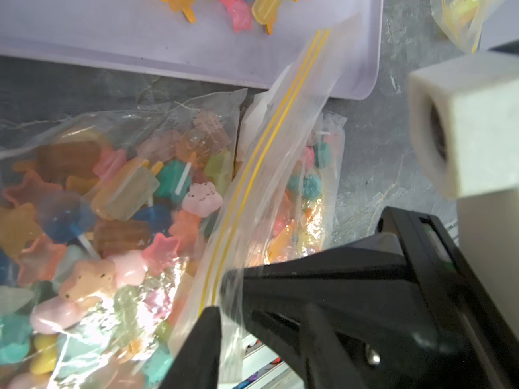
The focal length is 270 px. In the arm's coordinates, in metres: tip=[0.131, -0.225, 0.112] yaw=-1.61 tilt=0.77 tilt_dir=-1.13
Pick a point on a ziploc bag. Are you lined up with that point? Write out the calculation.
Ziploc bag: at (32, 251)
Where the gripper would land, going straight down: (226, 298)
Error right in the picture ~ -0.058 m
Error up in the picture ~ 0.016 m
Picture right, in the arm's axes = (cos(yaw), sin(yaw)) = (cos(-1.61), sin(-1.61)) = (-0.039, -0.999)
Picture up, in the arm's axes = (-sin(yaw), cos(yaw)) = (0.999, -0.039)
Move = error right * picture right + error up * picture up = -0.058 * (-0.039, -0.999) + 0.016 * (0.999, -0.039) = (0.018, 0.057) m
Goal = tip + move = (0.131, -0.225) + (0.018, 0.057) = (0.149, -0.168) m
Distance to move = sqrt(0.018**2 + 0.057**2) = 0.060 m
Lined up (within 0.02 m)? 0.060 >= 0.02, so no
